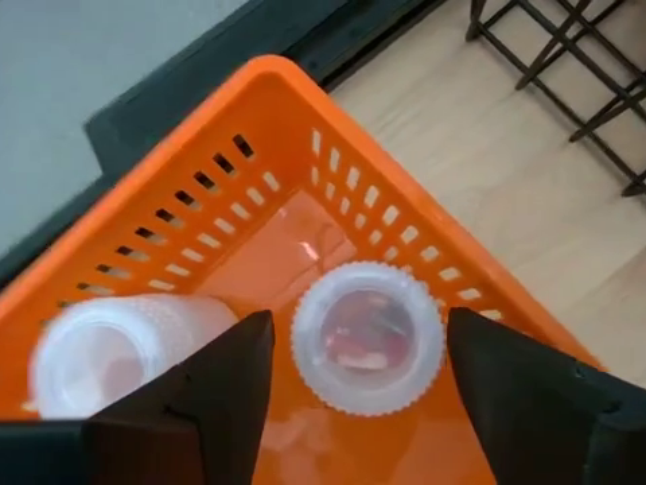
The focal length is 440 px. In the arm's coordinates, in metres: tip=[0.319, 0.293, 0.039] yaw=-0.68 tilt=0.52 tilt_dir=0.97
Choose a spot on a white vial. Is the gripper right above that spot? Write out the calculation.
White vial: at (366, 336)
Spot straight below the gripper: (361, 322)
Offset right in the image ≈ 0.001 m
Offset up in the image ≈ -0.003 m
Image right, in the arm's axes = (cos(yaw), sin(yaw)) = (cos(-0.68), sin(-0.68)) = (0.778, -0.629)
Image up, in the arm's axes = (-sin(yaw), cos(yaw)) = (0.629, 0.778)
Move = offset right × image right + offset up × image up = 0.001 × (0.778, -0.629) + (-0.003) × (0.629, 0.778) = (-0.001, -0.003) m
Target = tip + move = (0.319, 0.293) + (-0.001, -0.003) = (0.318, 0.290) m
Length of the move = √((-0.001)² + (-0.003)²) = 0.003 m
Lined up (within 0.02 m)? 0.003 < 0.02, so yes
